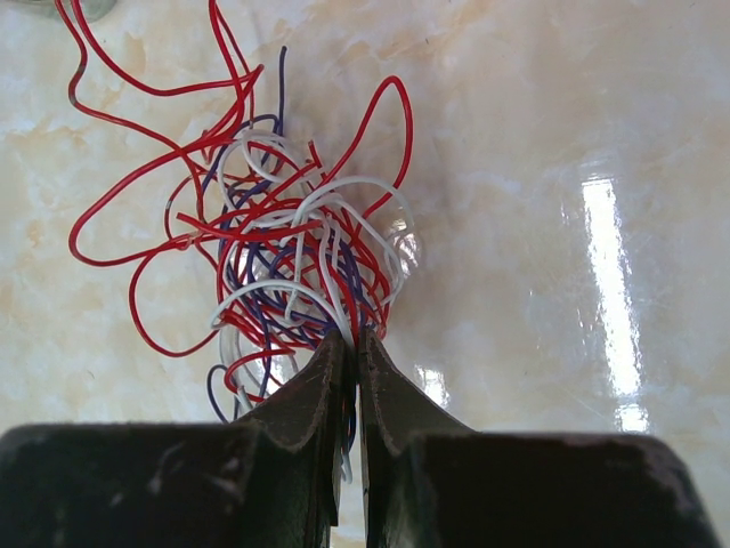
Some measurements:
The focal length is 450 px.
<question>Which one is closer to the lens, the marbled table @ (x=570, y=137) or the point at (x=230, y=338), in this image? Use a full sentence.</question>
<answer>For the marbled table @ (x=570, y=137) versus the point at (x=230, y=338), closer to the camera is the marbled table @ (x=570, y=137).</answer>
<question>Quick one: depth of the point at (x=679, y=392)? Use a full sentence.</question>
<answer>The point at (x=679, y=392) has a depth from the camera of 16.6 centimetres.</answer>
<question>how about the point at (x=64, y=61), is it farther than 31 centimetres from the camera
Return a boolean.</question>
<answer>false</answer>
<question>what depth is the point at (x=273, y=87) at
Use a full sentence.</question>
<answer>The z-distance from the camera to the point at (x=273, y=87) is 19.5 centimetres.</answer>
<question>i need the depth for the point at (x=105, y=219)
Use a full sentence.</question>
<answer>The point at (x=105, y=219) has a depth from the camera of 22.9 centimetres.</answer>
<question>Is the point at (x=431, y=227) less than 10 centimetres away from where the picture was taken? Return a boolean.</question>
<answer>false</answer>
